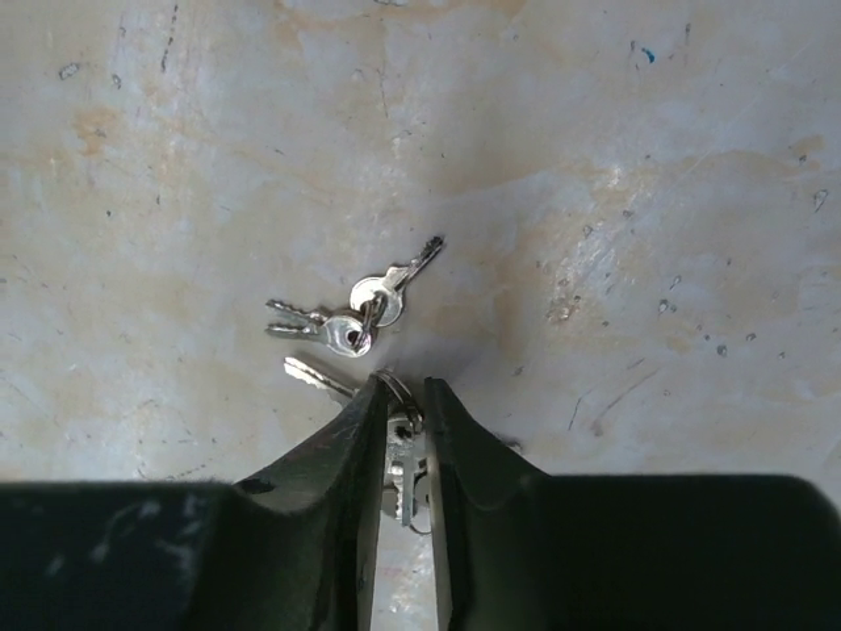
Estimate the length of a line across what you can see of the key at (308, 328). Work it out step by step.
Actual span ≈ 3.1 cm
Edges: (272, 323), (374, 337)
Span in pixels = √((374 − 272)² + (337 − 323)²) = 103 px
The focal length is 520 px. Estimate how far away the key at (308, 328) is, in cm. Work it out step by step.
Distance = focal length × actual span / span in pixels = 520 × 3.1 / 103 = 15.7 cm
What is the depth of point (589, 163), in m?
0.123
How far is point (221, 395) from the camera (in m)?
0.165
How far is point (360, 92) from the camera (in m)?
0.123
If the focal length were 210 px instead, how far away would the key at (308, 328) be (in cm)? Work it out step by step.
Distance = focal length × actual span / span in pixels = 210 × 3.1 / 103 = 6.3 cm
